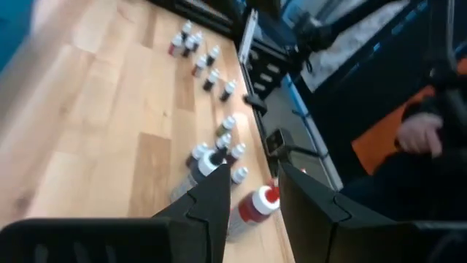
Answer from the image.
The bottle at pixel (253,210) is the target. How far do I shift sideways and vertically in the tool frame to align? Right: 9 millimeters / down: 111 millimeters.
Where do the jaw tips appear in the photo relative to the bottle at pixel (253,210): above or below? Above.
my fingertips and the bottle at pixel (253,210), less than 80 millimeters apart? No.
